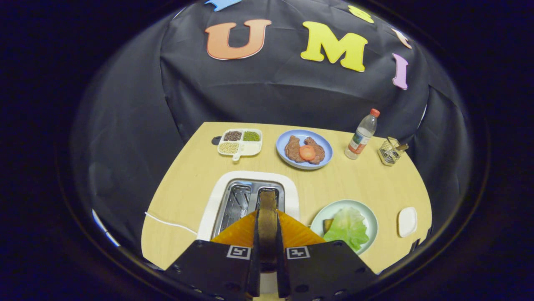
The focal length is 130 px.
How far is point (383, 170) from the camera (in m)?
0.420
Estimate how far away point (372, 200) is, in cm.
31.8
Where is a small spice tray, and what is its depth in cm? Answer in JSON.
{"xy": [238, 147], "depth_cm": 45.4}
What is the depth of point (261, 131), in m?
0.574
